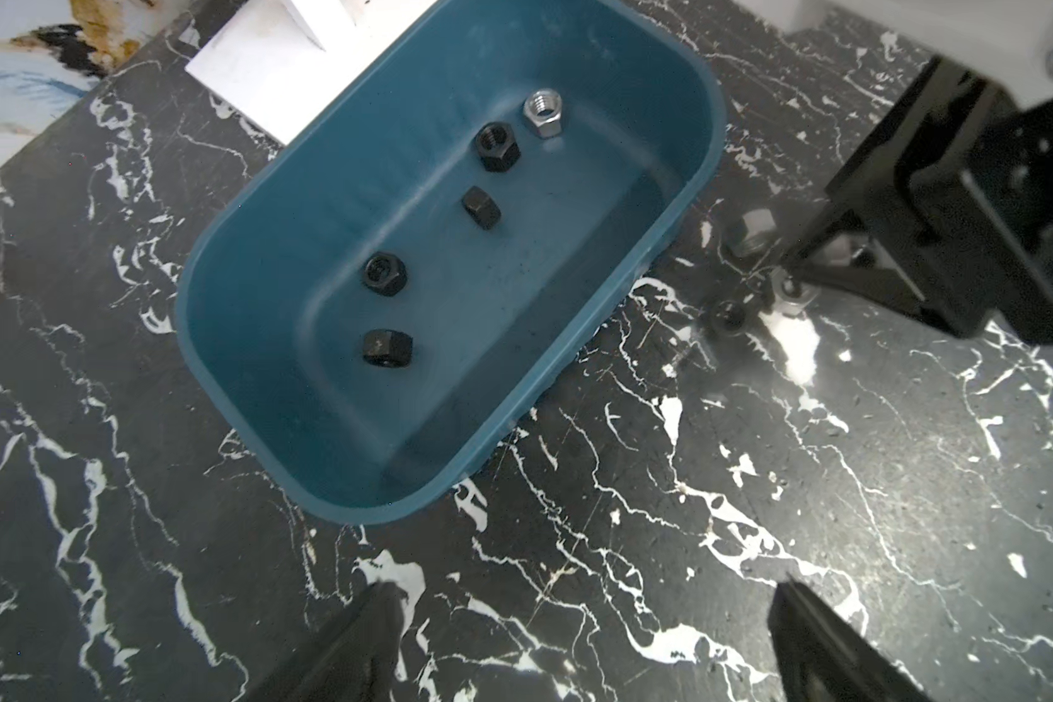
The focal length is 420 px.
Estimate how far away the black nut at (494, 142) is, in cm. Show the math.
Real span ≈ 2.8 cm
Edge pixels: (489, 123), (504, 171)
Apparent span = √((504 - 489)² + (171 - 123)²) = 50 px
Distance = focal length × real span / apparent span = 420 × 2.8 / 50 = 23.5 cm
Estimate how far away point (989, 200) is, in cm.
11.7
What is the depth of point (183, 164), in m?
0.291
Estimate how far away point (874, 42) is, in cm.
25.8
